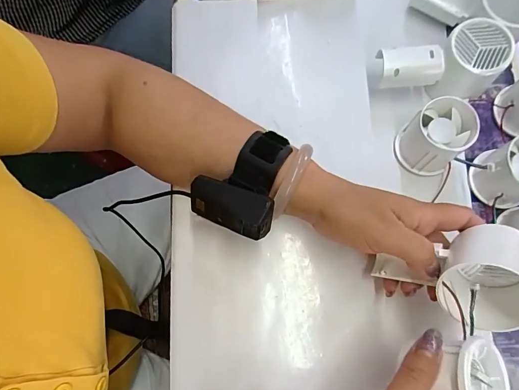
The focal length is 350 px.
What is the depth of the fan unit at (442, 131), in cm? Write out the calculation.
Opposite edges: (403, 168), (470, 104)
Real size ≈ 8.6 cm
Apparent size = √((470 - 403)² + (168 - 104)²) = 93 px
Depth = focal length · real size / apparent size = 350 · 8.6 / 93 = 32.4 cm
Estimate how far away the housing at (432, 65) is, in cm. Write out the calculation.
Opposite edges: (377, 88), (514, 40)
Real size ≈ 14.0 cm
Apparent size = √((514 - 377)² + (88 - 40)²) = 145 px
Depth = focal length · real size / apparent size = 350 · 14.0 / 145 = 33.8 cm
